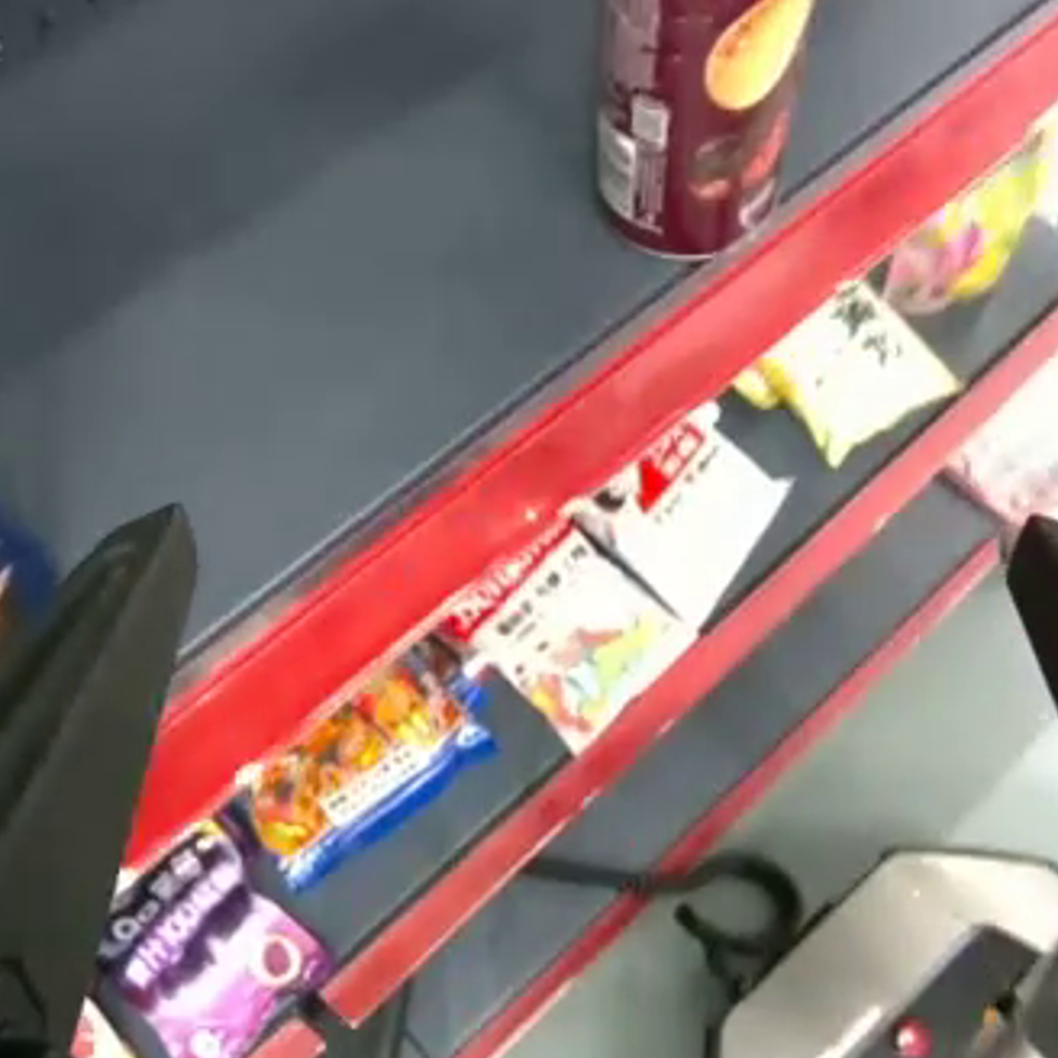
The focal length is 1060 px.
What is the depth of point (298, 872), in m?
0.689
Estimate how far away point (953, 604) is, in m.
1.280
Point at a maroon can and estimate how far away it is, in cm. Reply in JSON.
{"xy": [701, 49], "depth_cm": 31.8}
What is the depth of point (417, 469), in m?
0.351
